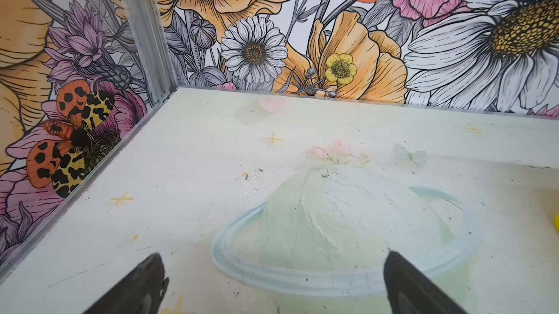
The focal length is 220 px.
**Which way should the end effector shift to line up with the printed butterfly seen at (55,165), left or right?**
Easy: left.

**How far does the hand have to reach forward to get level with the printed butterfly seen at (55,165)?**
Still 18.0 cm.

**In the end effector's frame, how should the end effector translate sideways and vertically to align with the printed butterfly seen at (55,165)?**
Shift 27.4 cm left and 6.5 cm down.

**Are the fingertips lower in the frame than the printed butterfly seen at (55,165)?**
Yes.

